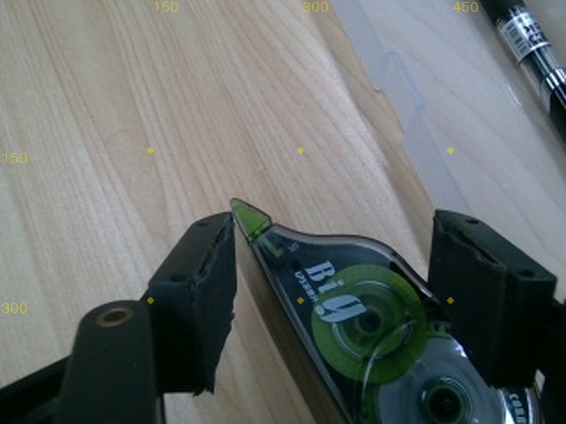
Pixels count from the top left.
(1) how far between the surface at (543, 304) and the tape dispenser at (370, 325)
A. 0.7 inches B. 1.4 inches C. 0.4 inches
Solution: B
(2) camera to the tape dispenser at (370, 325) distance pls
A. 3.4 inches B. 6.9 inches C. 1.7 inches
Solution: A
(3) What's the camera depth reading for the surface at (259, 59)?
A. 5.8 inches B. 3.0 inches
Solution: A
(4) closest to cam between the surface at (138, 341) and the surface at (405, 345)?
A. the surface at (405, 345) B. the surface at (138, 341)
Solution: B
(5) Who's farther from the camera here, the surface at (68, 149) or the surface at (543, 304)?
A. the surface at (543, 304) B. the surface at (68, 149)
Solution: B
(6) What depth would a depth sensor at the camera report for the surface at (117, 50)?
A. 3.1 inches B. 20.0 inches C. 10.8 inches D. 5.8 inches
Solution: D
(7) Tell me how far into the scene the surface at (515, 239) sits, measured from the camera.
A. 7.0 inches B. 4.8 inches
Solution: B
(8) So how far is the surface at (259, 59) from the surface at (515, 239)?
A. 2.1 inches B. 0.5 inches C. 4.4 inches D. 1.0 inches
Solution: C
